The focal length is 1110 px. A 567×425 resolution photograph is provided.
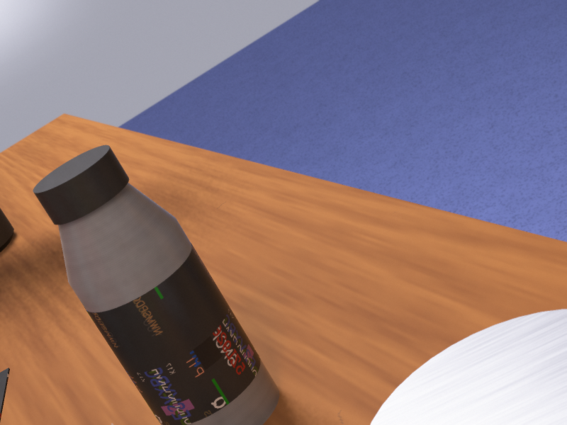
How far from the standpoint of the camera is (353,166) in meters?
2.92

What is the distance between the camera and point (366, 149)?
2.99 metres

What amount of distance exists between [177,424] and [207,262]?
18.8 cm

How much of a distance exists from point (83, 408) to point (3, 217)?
368 mm

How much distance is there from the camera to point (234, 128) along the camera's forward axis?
3900mm

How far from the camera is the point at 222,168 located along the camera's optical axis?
714 millimetres

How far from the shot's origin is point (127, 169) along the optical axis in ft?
2.76

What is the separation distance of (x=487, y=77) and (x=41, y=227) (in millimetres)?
2349

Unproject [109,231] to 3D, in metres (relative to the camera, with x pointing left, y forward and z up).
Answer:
(0.058, 0.369, -0.006)

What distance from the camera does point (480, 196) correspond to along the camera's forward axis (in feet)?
7.71

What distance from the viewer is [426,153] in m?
2.74

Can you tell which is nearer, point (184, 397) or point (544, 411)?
point (544, 411)

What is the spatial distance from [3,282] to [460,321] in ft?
1.39

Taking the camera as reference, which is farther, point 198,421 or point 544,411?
point 198,421

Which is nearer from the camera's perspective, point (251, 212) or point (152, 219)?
point (152, 219)

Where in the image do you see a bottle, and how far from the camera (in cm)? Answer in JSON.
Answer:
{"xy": [154, 298], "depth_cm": 37.3}

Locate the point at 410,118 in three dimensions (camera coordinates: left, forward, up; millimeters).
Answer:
(-345, 3037, 256)

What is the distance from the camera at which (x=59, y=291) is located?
65.5 centimetres
